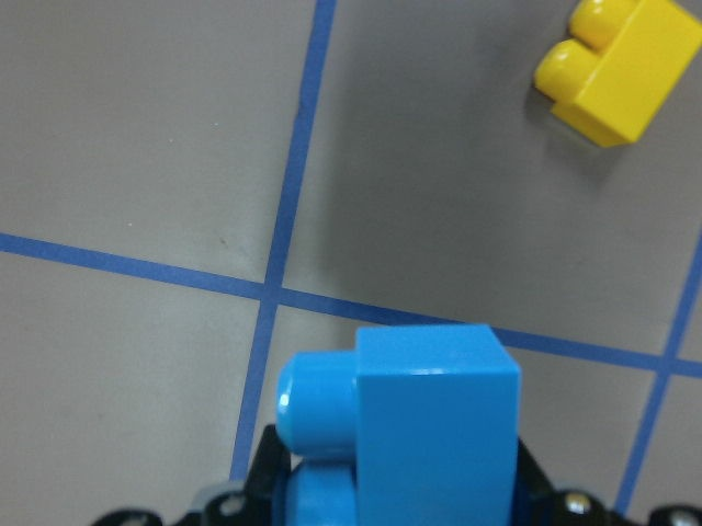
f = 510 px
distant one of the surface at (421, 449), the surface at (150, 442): surface at (150, 442)
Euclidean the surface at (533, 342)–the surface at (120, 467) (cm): 25
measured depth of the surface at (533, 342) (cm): 30
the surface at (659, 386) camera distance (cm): 31
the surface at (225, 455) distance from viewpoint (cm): 30
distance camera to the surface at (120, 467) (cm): 30
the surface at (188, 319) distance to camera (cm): 29
